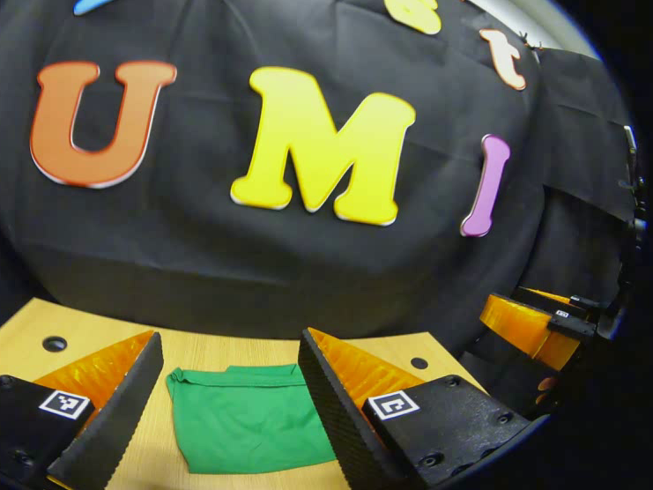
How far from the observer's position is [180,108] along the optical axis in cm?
37.3

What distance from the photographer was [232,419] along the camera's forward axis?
13.36 inches

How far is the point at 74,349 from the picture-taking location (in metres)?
0.33

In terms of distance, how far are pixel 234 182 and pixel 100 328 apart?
44.3cm

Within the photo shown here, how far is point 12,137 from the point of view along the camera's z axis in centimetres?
23.6

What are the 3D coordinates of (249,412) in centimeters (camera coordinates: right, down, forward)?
(-9.5, 31.0, 36.9)

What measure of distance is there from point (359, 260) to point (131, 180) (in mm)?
472

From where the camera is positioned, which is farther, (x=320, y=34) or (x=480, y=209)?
(x=480, y=209)

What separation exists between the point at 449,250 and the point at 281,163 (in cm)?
47.4

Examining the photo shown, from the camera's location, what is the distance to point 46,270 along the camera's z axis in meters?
0.37

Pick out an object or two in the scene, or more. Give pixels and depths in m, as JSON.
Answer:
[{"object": "green shirt", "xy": [246, 423], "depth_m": 0.343}, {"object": "wooden table", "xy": [213, 350], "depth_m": 0.507}]

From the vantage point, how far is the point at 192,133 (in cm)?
39.6

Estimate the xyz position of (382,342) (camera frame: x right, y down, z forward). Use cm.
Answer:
(16.2, 28.4, 69.6)

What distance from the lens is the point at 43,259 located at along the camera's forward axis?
13.99 inches

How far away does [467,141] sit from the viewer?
1.919 feet

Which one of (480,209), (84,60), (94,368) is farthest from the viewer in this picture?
(480,209)

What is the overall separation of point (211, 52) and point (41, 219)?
49.5cm

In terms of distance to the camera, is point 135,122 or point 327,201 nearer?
point 135,122
